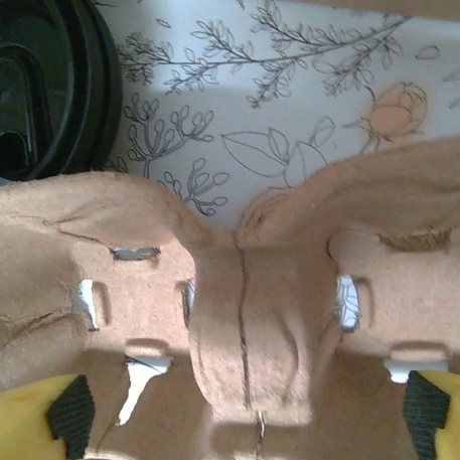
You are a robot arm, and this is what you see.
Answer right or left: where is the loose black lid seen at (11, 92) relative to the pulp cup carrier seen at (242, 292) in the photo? left
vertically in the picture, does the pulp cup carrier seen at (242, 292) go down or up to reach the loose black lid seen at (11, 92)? up
